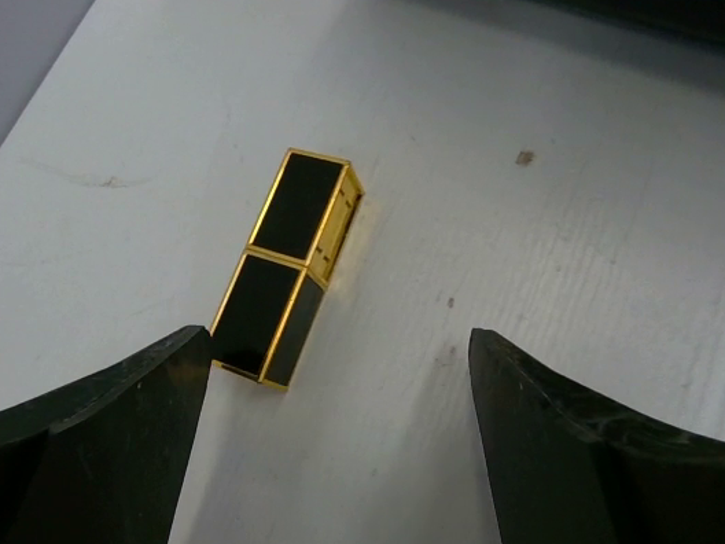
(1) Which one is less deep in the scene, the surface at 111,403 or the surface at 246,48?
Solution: The surface at 111,403.
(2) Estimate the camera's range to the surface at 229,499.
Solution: Approx. 167 mm.
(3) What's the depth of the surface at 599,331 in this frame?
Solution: Approx. 157 mm.
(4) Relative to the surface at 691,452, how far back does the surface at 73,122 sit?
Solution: Approx. 169 mm.
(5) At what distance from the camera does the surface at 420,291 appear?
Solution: Approx. 174 mm.
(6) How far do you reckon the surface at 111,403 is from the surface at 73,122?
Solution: Approx. 186 mm.
